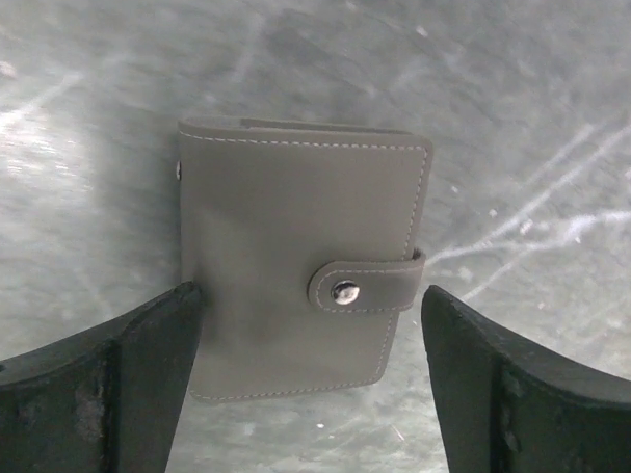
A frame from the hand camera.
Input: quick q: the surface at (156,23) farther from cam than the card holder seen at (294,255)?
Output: No
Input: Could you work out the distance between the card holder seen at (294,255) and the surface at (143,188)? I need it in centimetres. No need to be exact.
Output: ~5 cm
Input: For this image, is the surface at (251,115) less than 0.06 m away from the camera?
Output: No
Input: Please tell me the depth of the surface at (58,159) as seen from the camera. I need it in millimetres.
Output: ~133 mm
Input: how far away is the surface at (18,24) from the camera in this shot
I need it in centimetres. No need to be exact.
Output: ~12 cm
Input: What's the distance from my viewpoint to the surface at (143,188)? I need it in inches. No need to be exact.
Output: ~6 in
